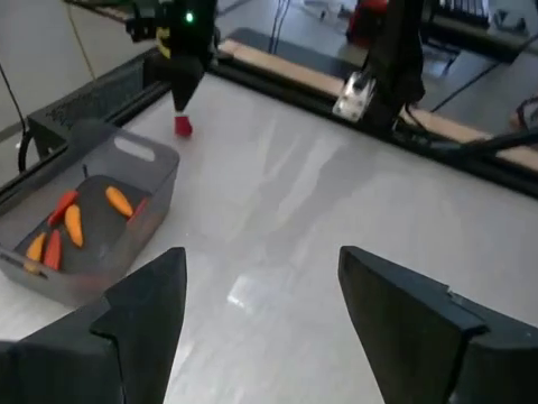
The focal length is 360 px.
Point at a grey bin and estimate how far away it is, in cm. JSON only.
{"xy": [109, 157], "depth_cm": 46.8}
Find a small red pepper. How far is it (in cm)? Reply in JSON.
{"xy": [70, 196], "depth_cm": 44.0}
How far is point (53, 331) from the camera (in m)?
0.062
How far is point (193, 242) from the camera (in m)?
0.439
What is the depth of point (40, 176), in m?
0.426
